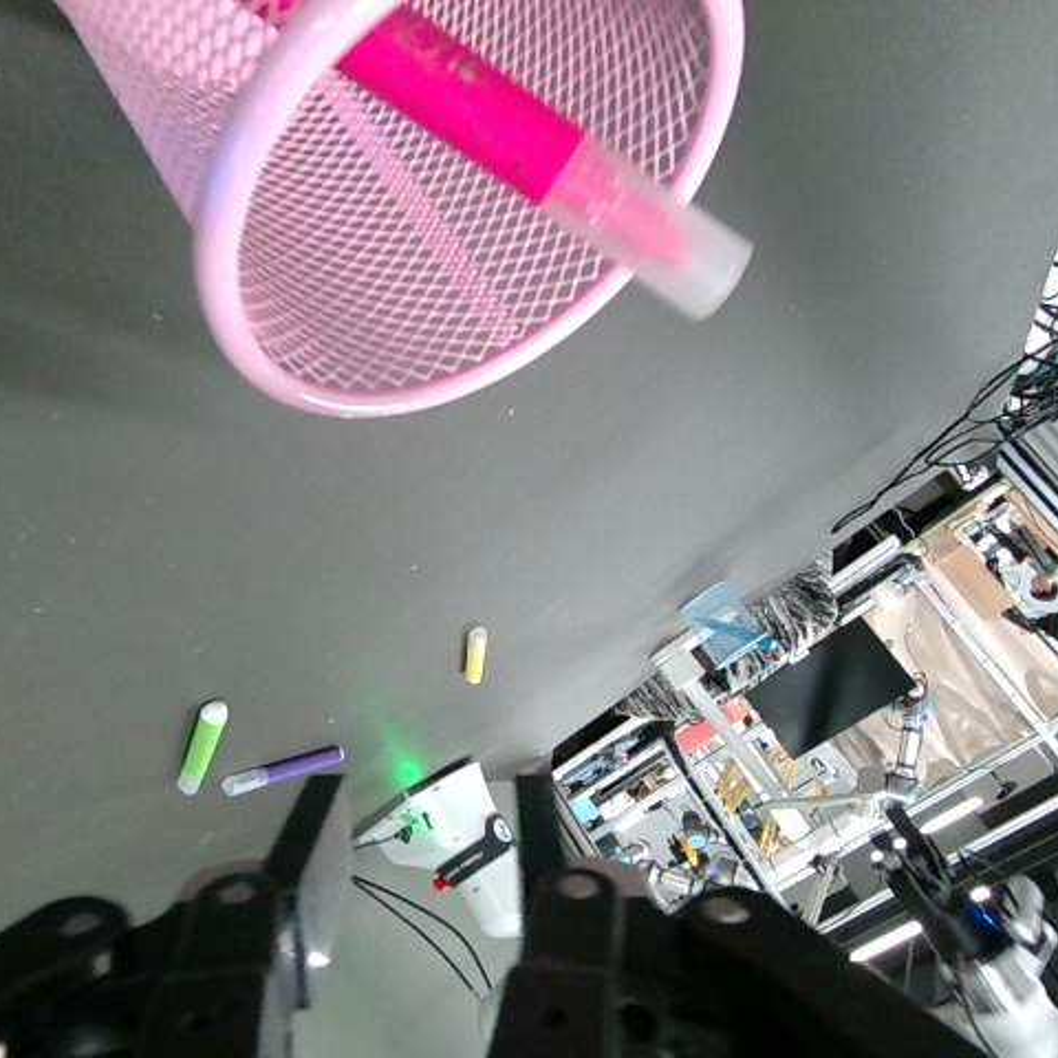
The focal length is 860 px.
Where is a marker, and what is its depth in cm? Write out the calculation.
Location: (481, 113)
Edge pixels: (520, 198), (572, 124)
Span in pixels = √((572 - 520)² + (198 - 124)²) = 90 px
Actual span ≈ 1.4 cm
Depth = focal length · actual span / span in pixels = 860 · 1.4 / 90 = 13.4 cm
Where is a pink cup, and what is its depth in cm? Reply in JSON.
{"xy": [415, 243], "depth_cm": 17.5}
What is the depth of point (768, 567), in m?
1.299
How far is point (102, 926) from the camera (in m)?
0.109
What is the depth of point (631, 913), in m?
0.117
